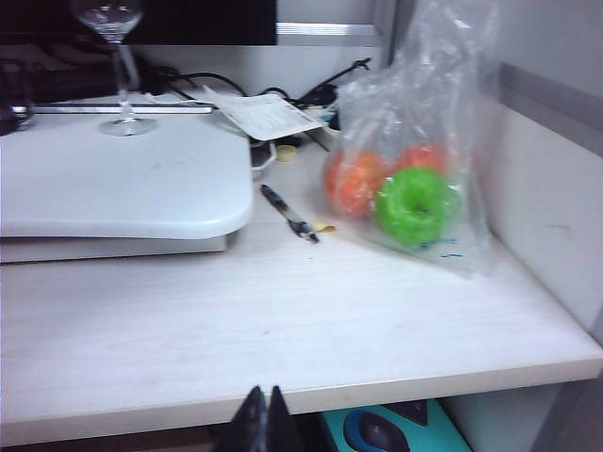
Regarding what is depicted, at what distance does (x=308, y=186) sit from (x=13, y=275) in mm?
330

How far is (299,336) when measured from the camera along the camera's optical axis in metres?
0.333

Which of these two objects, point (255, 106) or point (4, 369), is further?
point (255, 106)

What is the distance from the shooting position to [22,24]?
58.9 centimetres

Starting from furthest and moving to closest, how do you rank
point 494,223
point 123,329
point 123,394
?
point 494,223, point 123,329, point 123,394

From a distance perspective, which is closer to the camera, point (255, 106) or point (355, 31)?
point (255, 106)

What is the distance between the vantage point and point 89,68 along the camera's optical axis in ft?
2.212

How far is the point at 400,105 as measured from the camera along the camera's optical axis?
0.392 meters

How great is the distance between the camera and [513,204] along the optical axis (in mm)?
442

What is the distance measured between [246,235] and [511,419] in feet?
1.118

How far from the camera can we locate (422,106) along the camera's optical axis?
1.250ft

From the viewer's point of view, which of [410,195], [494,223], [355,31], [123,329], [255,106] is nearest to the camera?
[123,329]

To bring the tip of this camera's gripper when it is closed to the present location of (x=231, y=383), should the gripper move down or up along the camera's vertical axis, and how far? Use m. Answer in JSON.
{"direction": "down", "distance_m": 0.071}

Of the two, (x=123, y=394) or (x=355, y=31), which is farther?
(x=355, y=31)

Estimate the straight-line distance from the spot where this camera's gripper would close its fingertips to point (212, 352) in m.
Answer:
0.234

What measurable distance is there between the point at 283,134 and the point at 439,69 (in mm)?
263

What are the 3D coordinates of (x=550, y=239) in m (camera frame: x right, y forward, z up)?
(0.222, 0.391, -0.014)

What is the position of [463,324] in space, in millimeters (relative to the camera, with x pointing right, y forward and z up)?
(129, 354, -82)

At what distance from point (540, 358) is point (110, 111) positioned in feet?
1.960

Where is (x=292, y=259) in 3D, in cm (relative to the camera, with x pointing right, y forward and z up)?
(-1.4, 42.0, -3.4)

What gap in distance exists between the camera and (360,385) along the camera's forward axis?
0.301 m

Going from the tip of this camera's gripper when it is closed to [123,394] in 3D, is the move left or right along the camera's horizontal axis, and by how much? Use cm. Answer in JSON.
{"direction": "left", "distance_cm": 11.1}

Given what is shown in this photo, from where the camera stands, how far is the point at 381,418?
0.558 metres

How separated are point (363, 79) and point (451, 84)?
0.261 feet

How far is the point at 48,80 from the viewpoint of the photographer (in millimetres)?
638

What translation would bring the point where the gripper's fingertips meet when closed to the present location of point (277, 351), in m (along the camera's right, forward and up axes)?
(-0.013, 0.223, -0.057)

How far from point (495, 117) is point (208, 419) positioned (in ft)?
1.312
